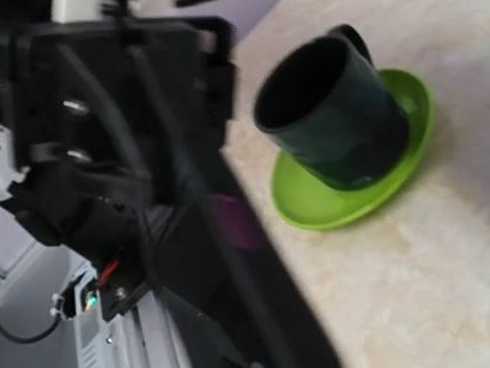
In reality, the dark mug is 8.5cm wide.
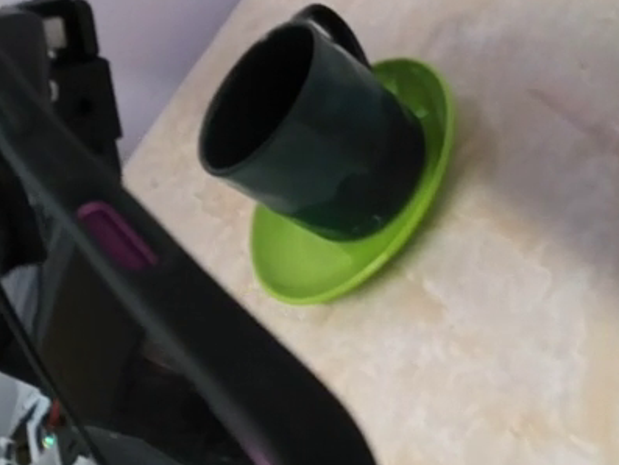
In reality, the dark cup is 11.6cm wide.
